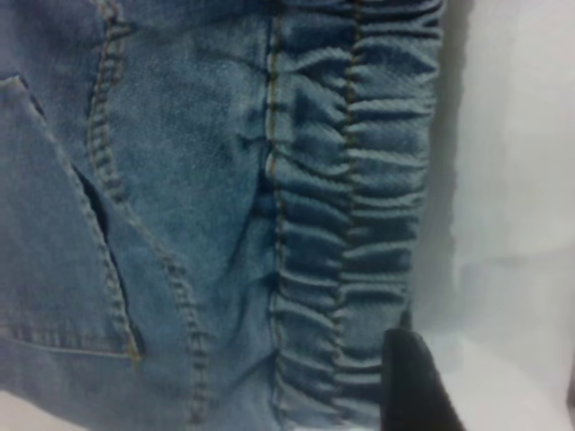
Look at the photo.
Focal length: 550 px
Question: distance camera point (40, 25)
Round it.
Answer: around 8 inches

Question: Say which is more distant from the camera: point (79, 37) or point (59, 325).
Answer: point (59, 325)

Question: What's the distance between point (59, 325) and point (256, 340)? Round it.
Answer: around 5 inches

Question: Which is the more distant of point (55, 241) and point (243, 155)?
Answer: point (55, 241)

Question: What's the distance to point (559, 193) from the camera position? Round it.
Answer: around 5 inches

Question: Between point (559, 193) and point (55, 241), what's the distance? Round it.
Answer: around 8 inches

